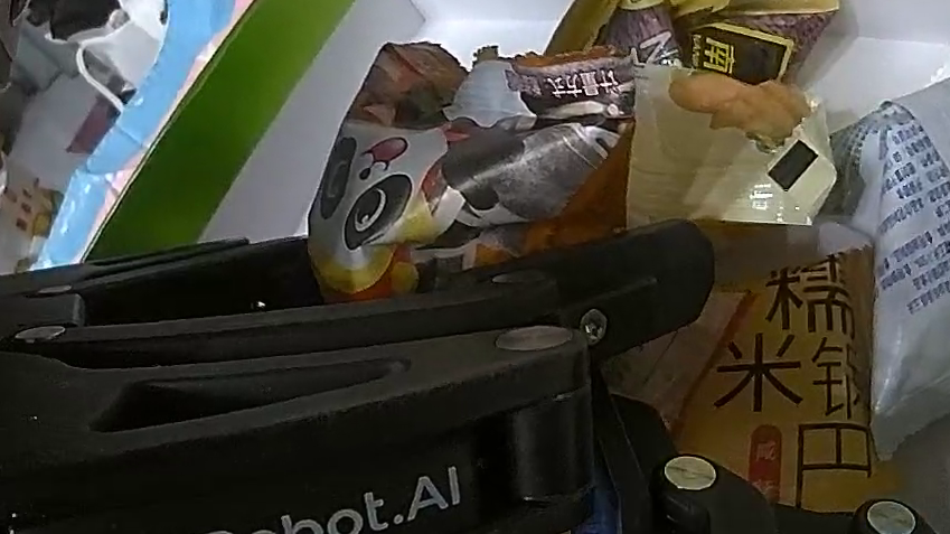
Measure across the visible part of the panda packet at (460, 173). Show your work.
Actual span ≈ 4.9 cm
Edges: (324, 170), (626, 178)
Span in the image = √((626 - 324)² + (178 - 170)²) = 302 px
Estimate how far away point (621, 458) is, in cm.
8.1
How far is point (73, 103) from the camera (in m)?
1.73
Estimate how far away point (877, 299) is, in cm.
11.0
